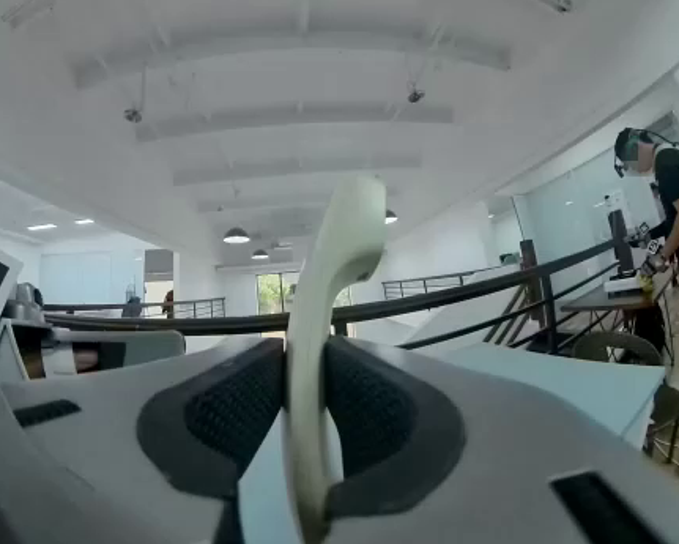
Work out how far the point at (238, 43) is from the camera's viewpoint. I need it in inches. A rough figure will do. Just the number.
64

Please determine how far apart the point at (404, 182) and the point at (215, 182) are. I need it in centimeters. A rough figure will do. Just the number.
431

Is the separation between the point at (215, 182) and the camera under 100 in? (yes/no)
No

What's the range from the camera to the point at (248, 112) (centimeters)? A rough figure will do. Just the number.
290

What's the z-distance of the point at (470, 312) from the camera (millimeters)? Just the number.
2932

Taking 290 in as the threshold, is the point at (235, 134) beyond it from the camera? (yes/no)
No

